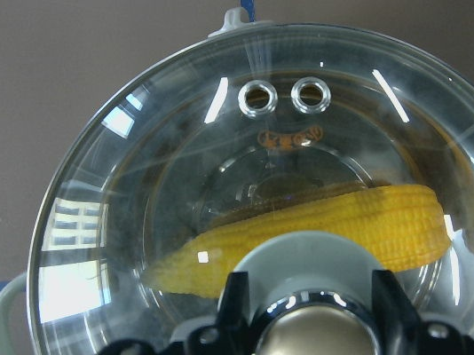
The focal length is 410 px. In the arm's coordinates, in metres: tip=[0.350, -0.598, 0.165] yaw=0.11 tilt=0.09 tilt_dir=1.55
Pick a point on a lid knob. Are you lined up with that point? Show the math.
Lid knob: at (307, 335)
Spot straight below the gripper: (310, 293)
Offset right in the image: about -0.003 m
Offset up in the image: about -0.002 m
Image right, in the arm's axes = (cos(yaw), sin(yaw)) = (cos(0.11), sin(0.11)) = (0.994, 0.110)
Image up, in the arm's axes = (-sin(yaw), cos(yaw)) = (-0.110, 0.994)
Move = offset right * image right + offset up * image up = -0.003 * (0.994, 0.110) + (-0.002) * (-0.110, 0.994) = (-0.003, -0.002) m
Target = tip + move = (0.350, -0.598) + (-0.003, -0.002) = (0.347, -0.600) m
Distance to move = sqrt((-0.003)^2 + (-0.002)^2) = 0.004 m
Lined up (within 0.02 m)? 0.004 < 0.02, so yes
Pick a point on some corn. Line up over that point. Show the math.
Corn: at (347, 221)
Spot straight below the gripper: (310, 293)
Offset right in the image: about 0.028 m
Offset up in the image: about 0.013 m
Image right, in the arm's axes = (cos(yaw), sin(yaw)) = (cos(0.11), sin(0.11)) = (0.994, 0.110)
Image up, in the arm's axes = (-sin(yaw), cos(yaw)) = (-0.110, 0.994)
Move = offset right * image right + offset up * image up = 0.028 * (0.994, 0.110) + 0.013 * (-0.110, 0.994) = (0.026, 0.016) m
Target = tip + move = (0.350, -0.598) + (0.026, 0.016) = (0.376, -0.582) m
Distance to move = sqrt(0.026^2 + 0.016^2) = 0.031 m
Already lined up (within 0.02 m)? 0.031 >= 0.02, so no
